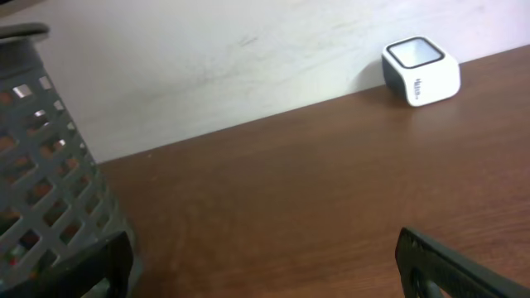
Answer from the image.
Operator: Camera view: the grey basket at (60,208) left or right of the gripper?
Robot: left
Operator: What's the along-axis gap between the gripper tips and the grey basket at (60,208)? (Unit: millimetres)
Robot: About 105 millimetres.
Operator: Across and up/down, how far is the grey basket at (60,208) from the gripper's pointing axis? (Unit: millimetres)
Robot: Left 170 millimetres and down 68 millimetres.
